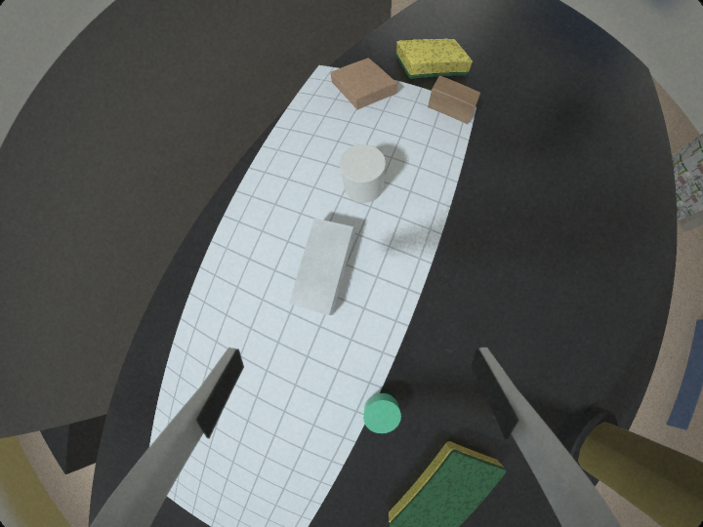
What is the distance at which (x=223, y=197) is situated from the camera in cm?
28.1

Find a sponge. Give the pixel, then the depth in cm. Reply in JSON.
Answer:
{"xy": [447, 489], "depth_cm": 18.2}

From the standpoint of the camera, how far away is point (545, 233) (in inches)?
9.72

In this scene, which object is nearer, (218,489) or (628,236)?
(218,489)

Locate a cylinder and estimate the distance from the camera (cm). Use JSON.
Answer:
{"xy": [382, 413], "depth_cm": 20.7}

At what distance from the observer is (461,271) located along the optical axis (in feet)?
0.81

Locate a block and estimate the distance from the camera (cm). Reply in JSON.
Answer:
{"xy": [322, 266], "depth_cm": 23.5}

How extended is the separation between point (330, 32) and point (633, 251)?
983 mm

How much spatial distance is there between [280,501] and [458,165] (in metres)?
0.42

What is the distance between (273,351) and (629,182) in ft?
1.80

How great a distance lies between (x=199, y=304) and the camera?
259 mm

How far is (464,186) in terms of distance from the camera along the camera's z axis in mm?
263

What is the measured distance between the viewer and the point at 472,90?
0.25m

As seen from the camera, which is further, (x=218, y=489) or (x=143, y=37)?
(x=143, y=37)

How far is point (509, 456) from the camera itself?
204 millimetres

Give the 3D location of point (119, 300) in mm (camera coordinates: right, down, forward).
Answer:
(-640, 101, 552)

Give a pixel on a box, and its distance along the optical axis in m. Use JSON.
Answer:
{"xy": [363, 83], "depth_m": 0.275}

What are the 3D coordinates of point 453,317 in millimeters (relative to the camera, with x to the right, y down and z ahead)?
(96, 51, 239)

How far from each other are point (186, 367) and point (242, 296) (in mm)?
110

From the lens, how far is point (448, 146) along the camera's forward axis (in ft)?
0.90

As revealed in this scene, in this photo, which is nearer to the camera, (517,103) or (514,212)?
(514,212)
